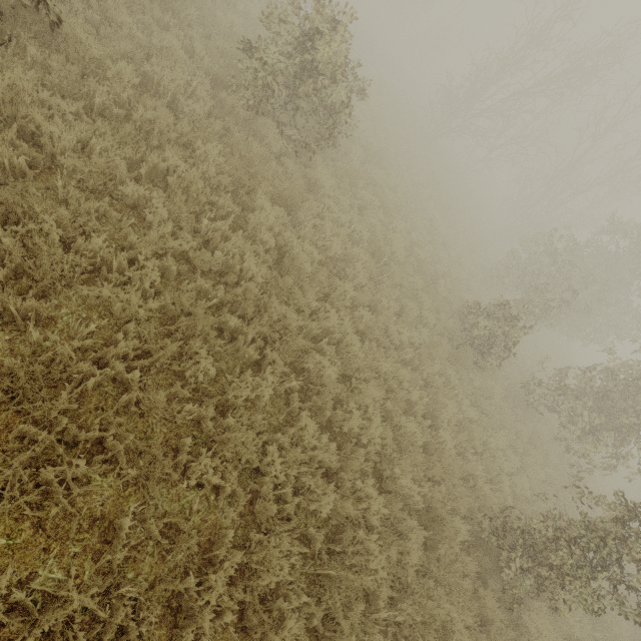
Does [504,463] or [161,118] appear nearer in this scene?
[161,118]

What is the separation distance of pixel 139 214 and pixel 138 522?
4.03 meters

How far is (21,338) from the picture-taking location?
3.23 metres

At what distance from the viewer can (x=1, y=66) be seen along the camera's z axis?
13.4 ft

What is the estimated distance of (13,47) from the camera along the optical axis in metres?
4.50

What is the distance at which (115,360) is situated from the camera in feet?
11.9

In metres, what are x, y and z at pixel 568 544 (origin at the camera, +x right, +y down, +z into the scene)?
(4.14, 3.74, 5.35)

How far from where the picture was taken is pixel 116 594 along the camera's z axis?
2.87 m

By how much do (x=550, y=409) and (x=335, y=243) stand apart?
9538mm

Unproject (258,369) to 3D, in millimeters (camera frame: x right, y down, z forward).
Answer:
(-962, 759, 5008)

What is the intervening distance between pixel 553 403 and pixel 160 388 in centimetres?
1128

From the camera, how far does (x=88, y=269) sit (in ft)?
11.9

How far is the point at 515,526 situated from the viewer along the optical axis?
19.9 feet

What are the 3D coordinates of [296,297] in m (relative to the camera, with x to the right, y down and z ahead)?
(-0.42, -0.40, 5.76)

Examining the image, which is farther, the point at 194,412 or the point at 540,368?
the point at 540,368

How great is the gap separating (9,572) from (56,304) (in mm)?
2442

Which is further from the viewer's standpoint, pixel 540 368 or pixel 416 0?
pixel 416 0

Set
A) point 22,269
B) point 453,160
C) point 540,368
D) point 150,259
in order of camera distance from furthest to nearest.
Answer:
point 453,160 → point 540,368 → point 150,259 → point 22,269

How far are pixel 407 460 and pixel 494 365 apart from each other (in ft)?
18.3

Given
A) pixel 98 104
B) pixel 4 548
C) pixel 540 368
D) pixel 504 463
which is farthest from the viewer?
pixel 540 368

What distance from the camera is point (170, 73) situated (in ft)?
19.5

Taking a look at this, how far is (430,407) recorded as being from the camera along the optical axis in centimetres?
743

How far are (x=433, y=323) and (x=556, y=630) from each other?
6835mm
